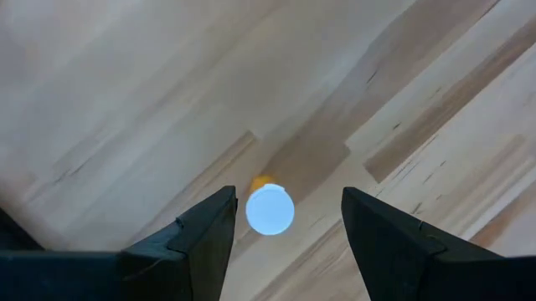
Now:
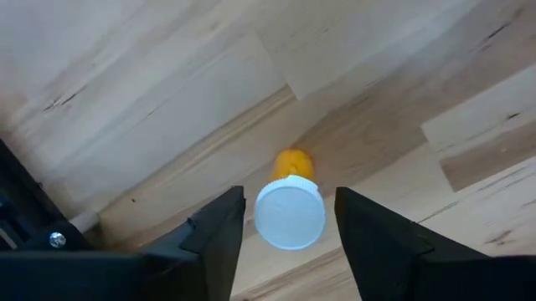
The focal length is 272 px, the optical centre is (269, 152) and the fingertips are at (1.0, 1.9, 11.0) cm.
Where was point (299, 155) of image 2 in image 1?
[267, 178]
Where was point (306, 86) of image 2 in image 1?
[263, 129]
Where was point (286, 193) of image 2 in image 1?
[265, 195]
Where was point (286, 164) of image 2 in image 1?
[261, 182]
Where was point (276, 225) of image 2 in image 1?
[262, 218]
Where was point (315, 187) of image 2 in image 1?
[284, 190]
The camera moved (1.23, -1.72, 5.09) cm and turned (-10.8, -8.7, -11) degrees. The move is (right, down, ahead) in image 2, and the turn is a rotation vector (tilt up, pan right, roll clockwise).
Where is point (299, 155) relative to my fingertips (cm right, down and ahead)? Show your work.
Match in image 1: (267, 178)
Lens distortion: small
Corrected for the turn = (267, 178) rotated by (10.8, 8.7, 11) degrees = (308, 130)
Shift in y = 130 - 155 = -25 px
Pixels from centre = 130 - 152 = -22 px
Depth = (focal length × move down - pixels from centre × move ahead) / shift = (272 × (-1.72) - (-22) × 5.09) / (-25) = (-467.84 - (-111.98)) / (-25) = -355.86 / (-25) = 14.2 cm
Right of the camera = (x - centre x) × depth / focal length = (299 - 269) × 14.2 / 272 = 1.6 cm
Down from the camera = (y - centre y) × depth / focal length = (155 - 152) × 14.2 / 272 = 0.2 cm
From the fingertips = (right, down, depth) - fingertips = (1.6, 0.2, 14.2) - (1.0, 1.9, 11.0) = (0.6, -1.7, 3.2) cm
Between the fingers? no
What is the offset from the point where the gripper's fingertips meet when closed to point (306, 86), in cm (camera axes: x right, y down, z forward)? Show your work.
Match in image 1: (263, 129)
Lens distortion: small
Corrected for the turn = (263, 129) rotated by (10.8, 8.7, 11) degrees = (315, 79)
Shift in x = 315 - 306 = 9 px, too small to triangulate
Estimated depth ≈ 14.0 cm
Right of the camera = (x - centre x) × depth / focal length = (306 - 269) × 14.0 / 272 = 1.9 cm
Down from the camera = (y - centre y) × depth / focal length = (86 - 152) × 14.0 / 272 = -3.4 cm
From the fingertips = (right, down, depth) - fingertips = (1.9, -3.4, 14.0) - (1.0, 1.9, 11.0) = (0.9, -5.3, 3.0) cm
Between the fingers? no
